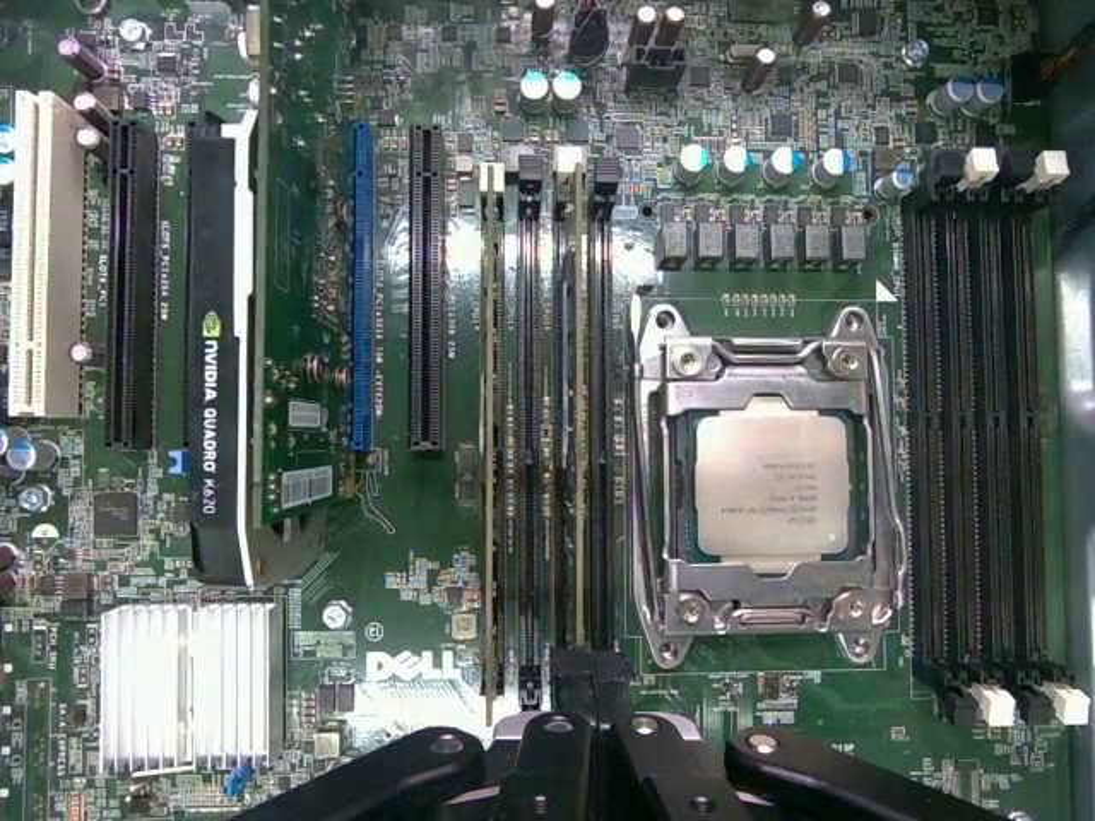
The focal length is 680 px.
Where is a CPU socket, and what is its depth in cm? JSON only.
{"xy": [765, 522], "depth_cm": 18.8}
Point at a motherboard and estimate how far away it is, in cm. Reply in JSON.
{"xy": [454, 341], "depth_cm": 19.3}
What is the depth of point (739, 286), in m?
0.197
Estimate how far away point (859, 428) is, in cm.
19.4
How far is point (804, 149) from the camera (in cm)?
20.0
